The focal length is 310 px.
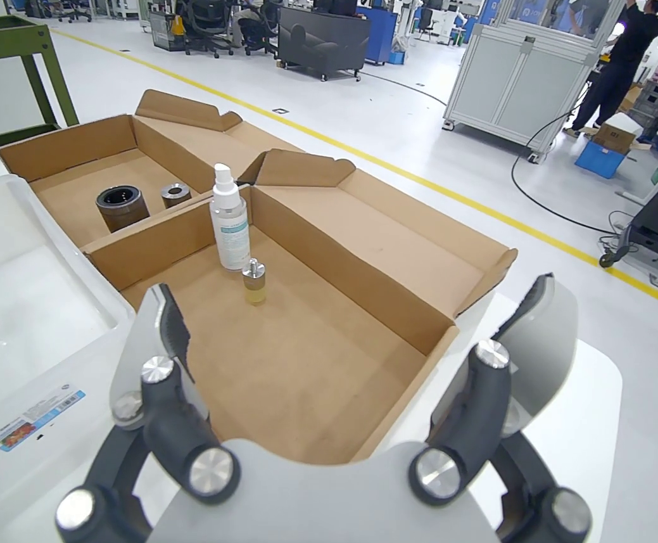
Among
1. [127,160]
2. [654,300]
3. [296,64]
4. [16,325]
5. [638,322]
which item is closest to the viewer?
[16,325]

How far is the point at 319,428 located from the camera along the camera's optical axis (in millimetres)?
284

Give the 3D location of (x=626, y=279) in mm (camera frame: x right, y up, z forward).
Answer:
(1593, -44, 1481)

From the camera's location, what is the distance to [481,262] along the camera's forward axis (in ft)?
1.55

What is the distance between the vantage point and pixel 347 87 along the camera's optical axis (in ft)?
11.31

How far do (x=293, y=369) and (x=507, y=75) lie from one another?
3053mm

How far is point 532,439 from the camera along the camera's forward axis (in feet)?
0.97

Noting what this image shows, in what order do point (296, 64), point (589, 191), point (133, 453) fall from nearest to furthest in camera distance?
point (133, 453)
point (589, 191)
point (296, 64)

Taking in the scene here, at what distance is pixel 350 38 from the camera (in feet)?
11.29

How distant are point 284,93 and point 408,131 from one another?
4.257 ft

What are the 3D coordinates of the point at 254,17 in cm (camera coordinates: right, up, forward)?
(-100.4, 336.2, 382.5)

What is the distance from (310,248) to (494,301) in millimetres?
276

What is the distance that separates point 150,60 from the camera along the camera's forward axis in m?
3.21

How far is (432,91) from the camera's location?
3910 mm

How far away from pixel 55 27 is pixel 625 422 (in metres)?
7.35

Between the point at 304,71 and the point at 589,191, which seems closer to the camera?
the point at 589,191

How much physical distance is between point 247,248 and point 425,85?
15.807ft

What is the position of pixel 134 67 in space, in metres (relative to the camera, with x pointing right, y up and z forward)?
(-1.987, 2.072, 2.967)

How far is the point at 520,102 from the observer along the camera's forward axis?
2342 millimetres

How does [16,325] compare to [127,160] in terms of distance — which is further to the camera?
[127,160]

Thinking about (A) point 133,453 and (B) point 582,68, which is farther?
(B) point 582,68

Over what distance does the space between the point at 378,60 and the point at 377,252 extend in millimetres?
5325

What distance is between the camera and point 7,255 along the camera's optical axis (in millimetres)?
376
